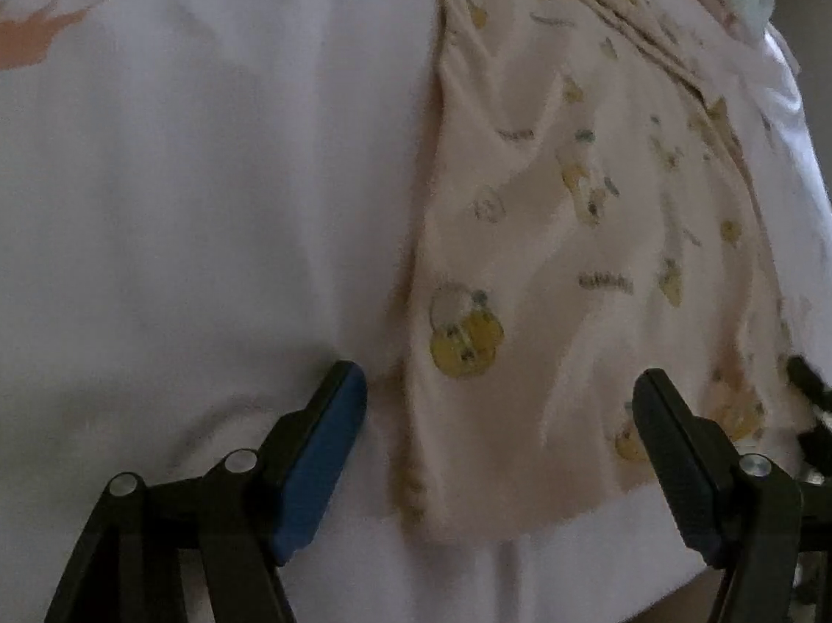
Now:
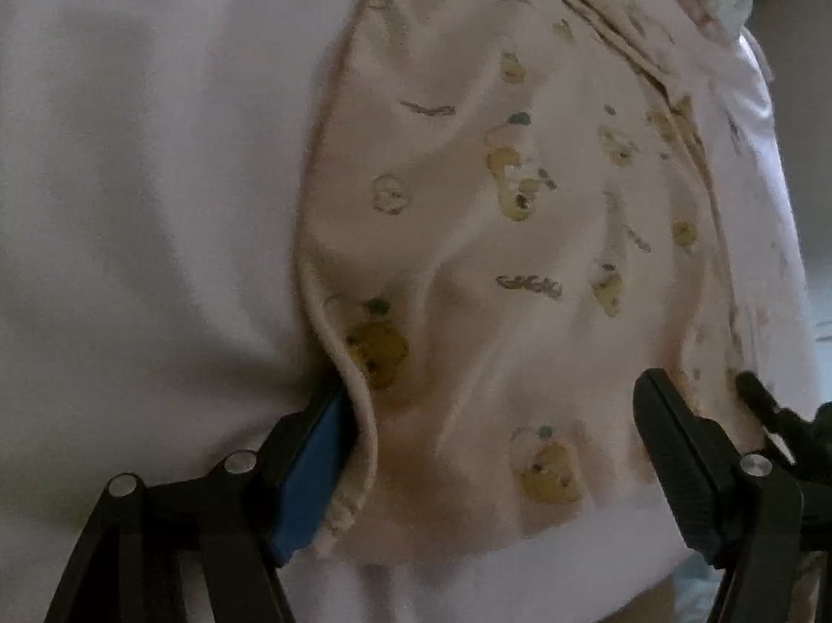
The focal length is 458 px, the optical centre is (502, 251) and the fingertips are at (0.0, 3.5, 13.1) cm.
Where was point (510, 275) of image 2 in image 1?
[590, 272]
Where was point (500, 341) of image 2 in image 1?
[585, 331]
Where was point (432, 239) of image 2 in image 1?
[524, 243]
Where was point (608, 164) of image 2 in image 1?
[659, 169]
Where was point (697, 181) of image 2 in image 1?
[738, 179]
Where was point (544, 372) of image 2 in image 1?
[624, 357]
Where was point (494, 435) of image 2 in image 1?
[588, 411]
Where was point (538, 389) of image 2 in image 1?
[620, 371]
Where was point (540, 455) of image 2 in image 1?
[627, 425]
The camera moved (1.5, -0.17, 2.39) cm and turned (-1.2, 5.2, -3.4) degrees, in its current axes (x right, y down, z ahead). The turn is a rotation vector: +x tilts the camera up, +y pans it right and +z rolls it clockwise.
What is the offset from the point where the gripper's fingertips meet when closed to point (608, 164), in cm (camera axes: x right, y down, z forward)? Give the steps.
In image 1: (659, 169)
Lens distortion: too large to triangulate
Depth by eye ≈ 23.1 cm
Right of the camera ≈ 5.5 cm
Down from the camera ≈ -4.6 cm
From the fingertips = (right, down, depth) - fingertips = (5.5, -4.6, 23.1) - (0.0, 3.5, 13.1) = (5.5, -8.1, 10.0) cm
Between the fingers? no
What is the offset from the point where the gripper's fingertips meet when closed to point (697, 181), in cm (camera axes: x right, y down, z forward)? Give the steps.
In image 1: (738, 179)
Lens distortion: too large to triangulate
Depth by eye ≈ 32.5 cm
Right of the camera ≈ 15.0 cm
Down from the camera ≈ -5.4 cm
From the fingertips = (right, down, depth) - fingertips = (15.0, -5.4, 32.5) - (0.0, 3.5, 13.1) = (15.0, -8.9, 19.4) cm
Between the fingers? no
